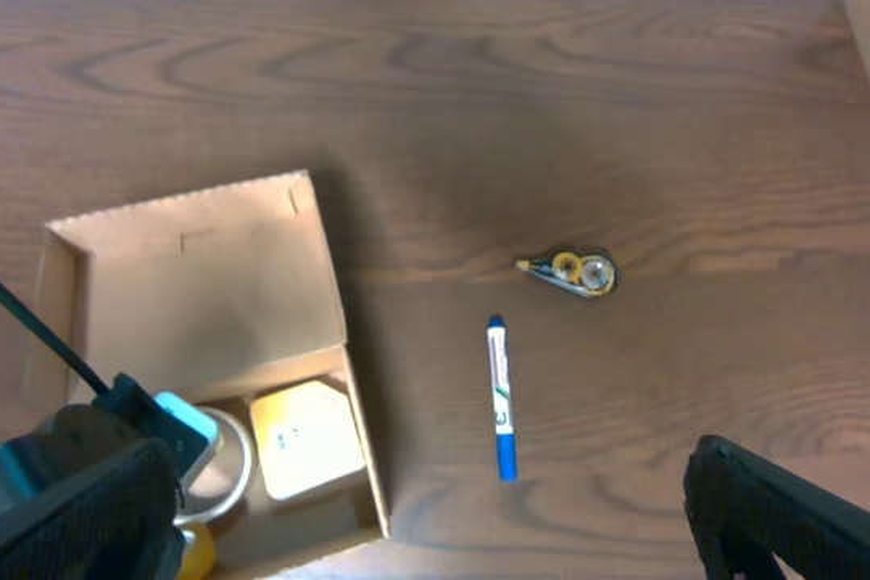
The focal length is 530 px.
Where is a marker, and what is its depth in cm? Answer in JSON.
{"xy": [498, 331], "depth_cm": 47.6}
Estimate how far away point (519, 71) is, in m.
0.57
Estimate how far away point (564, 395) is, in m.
0.47
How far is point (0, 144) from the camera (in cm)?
50.5
